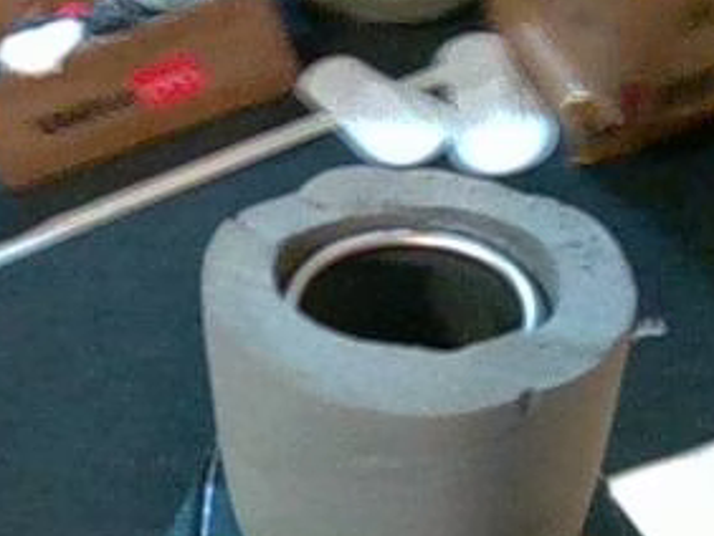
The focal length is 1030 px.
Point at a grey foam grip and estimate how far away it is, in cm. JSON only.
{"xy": [411, 484], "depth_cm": 6.1}
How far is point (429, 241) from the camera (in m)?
0.07
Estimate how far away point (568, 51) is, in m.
1.04
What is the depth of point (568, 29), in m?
1.01
